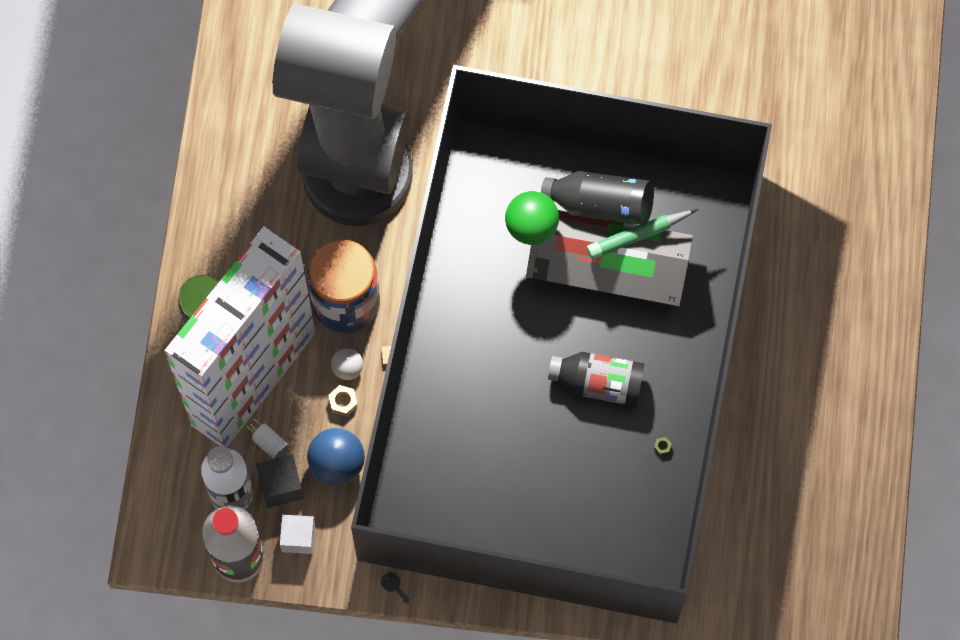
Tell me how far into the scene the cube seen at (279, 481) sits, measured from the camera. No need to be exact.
338 centimetres
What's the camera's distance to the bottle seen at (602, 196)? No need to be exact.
339 centimetres
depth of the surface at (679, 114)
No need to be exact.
341 centimetres
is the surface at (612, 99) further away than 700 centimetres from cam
no
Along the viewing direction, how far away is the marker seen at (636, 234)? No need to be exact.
341 centimetres
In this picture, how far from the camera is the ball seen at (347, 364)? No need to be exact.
343 centimetres
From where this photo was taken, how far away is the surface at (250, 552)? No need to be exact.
328 centimetres
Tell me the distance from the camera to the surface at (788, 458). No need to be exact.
343 centimetres
